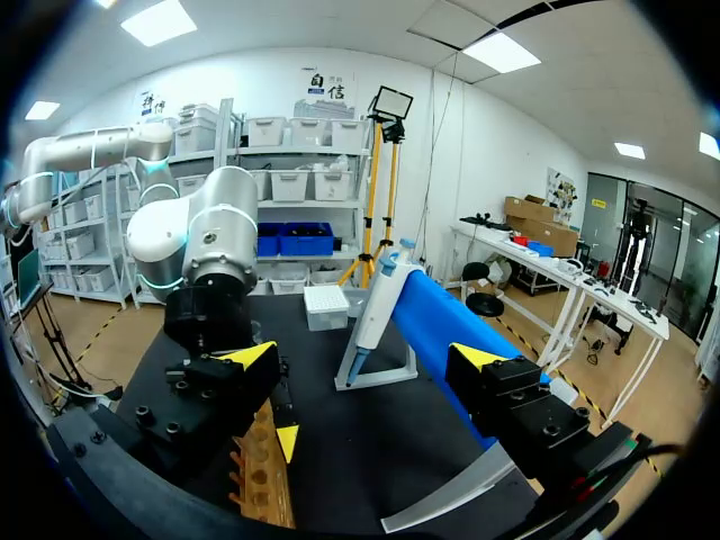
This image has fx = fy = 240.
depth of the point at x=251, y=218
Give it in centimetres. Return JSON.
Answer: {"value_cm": 27.8}
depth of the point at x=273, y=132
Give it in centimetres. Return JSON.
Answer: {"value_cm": 147.0}
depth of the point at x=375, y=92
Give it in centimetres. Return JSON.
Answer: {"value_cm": 200.5}
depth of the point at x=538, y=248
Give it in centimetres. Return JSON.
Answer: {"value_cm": 157.8}
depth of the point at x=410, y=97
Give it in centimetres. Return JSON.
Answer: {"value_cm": 140.5}
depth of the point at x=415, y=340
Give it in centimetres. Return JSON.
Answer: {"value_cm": 22.9}
